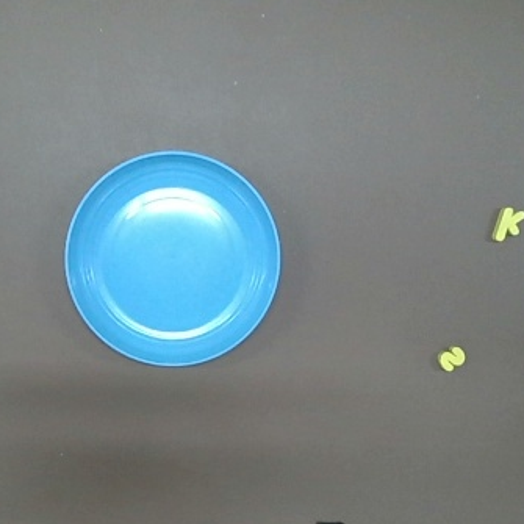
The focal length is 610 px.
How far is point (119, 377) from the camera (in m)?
0.593
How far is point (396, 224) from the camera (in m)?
0.583
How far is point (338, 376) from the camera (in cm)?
59.9
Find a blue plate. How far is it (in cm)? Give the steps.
Position in the image: (172, 241)
Endpoints: (66, 258), (279, 258)
Size in the image = 279 − 66 = 213 px
True size ≈ 19.6 cm
Distance from the camera = focal length × true size / size in the image = 610 × 19.6 / 213 = 56.1 cm
